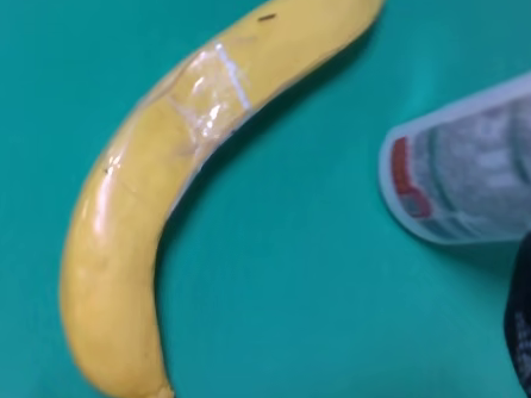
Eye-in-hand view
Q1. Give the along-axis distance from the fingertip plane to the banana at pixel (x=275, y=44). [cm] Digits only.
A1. 14.3

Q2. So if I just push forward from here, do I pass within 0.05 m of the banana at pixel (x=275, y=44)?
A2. Yes.

